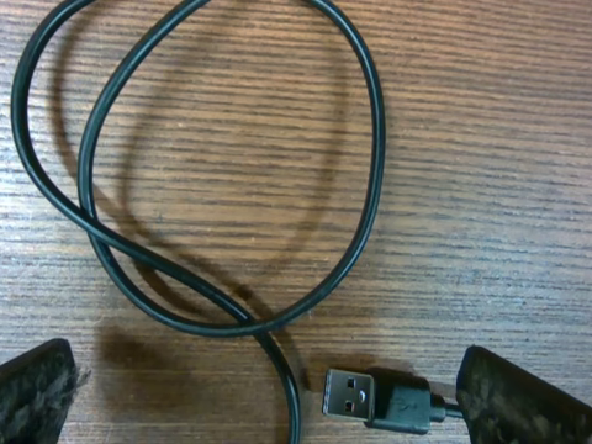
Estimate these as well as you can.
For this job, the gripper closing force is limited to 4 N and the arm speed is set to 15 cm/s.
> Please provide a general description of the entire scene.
A black cable lies in loose loops on a brown surface with a wood-grain pattern. A black USB connector with a metal end rests near the bottom of the view. Dark gripper tips are visible at the lower left and lower right corners.
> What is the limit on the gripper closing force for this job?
4 N
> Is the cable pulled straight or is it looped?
It is loosely looped.
> Camera distance of the USB plug @ 370,397, in m?
0.112 meters.
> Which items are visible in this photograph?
A black cable, a USB connector, a wood-grain surface and two dark gripper tips are visible.
> camera to the point at 486,32 distance pls
I need it in m.
0.120 meters.
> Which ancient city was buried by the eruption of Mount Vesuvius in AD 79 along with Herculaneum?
The Roman city of Pompeii was buried by that eruption.
